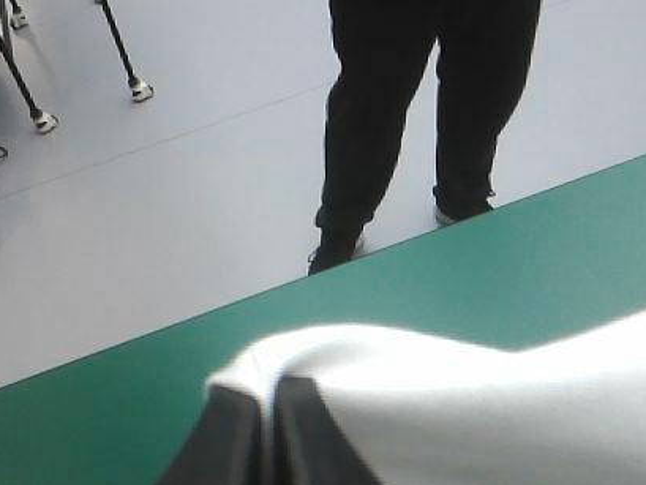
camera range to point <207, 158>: 2.56 m.
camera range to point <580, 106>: 2.39 m.
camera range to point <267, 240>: 2.20 m.
